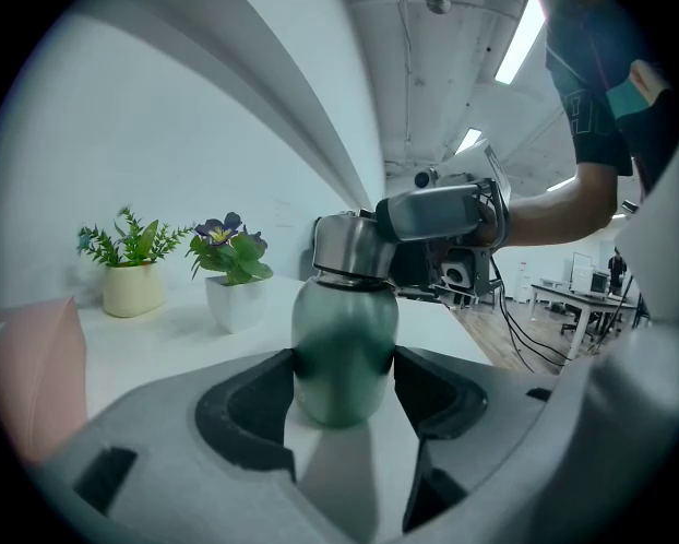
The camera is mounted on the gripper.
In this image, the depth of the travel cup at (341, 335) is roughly 7.3 centimeters.
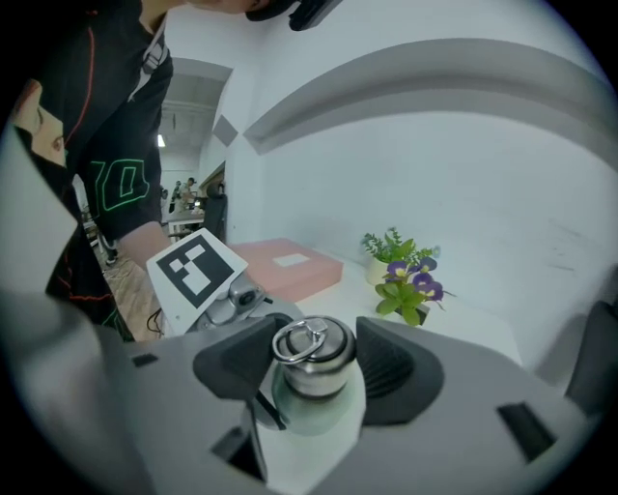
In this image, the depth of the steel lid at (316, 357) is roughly 7.7 centimeters.
